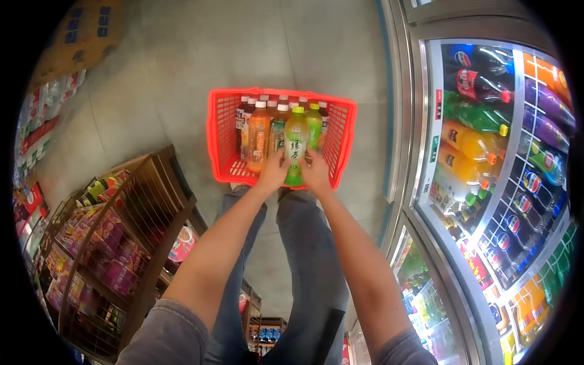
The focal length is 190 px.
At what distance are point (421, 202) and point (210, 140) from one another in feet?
2.588

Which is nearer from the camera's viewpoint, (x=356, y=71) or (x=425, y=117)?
(x=425, y=117)

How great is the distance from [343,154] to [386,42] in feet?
1.493

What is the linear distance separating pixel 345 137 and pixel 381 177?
16.87 inches

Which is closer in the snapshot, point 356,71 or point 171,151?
point 356,71

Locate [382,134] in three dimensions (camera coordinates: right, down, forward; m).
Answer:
(0.351, -0.184, 0.709)

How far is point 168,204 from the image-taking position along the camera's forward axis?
64.1cm

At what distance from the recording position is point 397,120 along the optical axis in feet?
1.948

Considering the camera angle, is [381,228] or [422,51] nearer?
[422,51]

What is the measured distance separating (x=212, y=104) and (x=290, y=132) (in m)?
0.230

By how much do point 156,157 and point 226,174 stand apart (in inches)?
13.45

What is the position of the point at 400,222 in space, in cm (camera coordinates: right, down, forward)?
(45.8, 19.6, 72.8)

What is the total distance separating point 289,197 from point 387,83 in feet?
1.908

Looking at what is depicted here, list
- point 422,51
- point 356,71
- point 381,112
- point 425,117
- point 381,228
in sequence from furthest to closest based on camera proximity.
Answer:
point 381,228 > point 381,112 > point 356,71 > point 425,117 > point 422,51

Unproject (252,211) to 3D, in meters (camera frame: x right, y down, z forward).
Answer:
(-0.089, 0.064, 0.358)

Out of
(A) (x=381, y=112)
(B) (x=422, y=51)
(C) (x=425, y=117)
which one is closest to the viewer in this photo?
(B) (x=422, y=51)

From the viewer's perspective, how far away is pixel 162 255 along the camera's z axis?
52.1 centimetres

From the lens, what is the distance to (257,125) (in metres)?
0.507

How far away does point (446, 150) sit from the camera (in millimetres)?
484

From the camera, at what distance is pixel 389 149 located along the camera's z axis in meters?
0.693

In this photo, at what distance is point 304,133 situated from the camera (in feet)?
1.626

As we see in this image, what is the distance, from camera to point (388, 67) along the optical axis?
0.533 m

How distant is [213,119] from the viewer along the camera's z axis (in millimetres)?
470
